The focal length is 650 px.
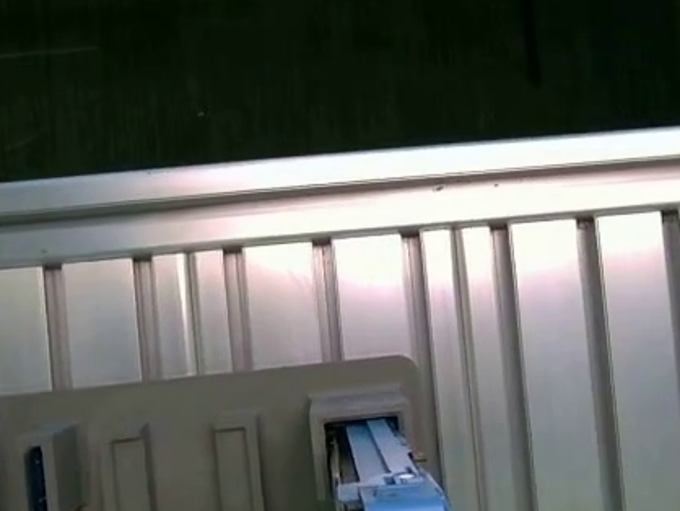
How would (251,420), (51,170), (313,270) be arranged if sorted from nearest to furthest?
(251,420), (313,270), (51,170)

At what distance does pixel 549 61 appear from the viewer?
3.731 feet

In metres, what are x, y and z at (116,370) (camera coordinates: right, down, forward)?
(-0.097, 0.050, 0.278)

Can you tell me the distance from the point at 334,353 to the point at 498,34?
3.264 ft

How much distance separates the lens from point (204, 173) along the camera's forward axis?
0.285m

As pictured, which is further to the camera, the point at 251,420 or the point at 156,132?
the point at 156,132

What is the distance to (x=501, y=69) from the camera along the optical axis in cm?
113.2

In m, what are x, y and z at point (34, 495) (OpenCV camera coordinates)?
(-0.117, 0.092, 0.243)

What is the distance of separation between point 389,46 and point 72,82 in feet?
1.778

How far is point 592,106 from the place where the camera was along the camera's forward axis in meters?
1.133

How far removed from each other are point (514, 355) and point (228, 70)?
94.6cm

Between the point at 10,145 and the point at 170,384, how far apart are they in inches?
39.01

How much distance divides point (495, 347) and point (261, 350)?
4.07 inches

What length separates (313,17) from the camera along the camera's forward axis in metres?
1.130

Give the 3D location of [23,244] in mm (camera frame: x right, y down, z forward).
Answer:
(-137, -4, 282)

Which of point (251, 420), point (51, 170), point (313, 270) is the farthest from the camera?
point (51, 170)

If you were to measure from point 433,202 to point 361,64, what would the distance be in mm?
889

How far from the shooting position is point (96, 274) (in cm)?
28.3

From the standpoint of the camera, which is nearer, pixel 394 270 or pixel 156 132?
pixel 394 270

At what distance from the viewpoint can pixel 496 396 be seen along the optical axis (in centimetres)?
28.1

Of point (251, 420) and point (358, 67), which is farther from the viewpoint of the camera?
point (358, 67)

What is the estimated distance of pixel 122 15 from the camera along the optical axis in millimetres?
1124

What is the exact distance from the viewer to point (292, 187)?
286 mm
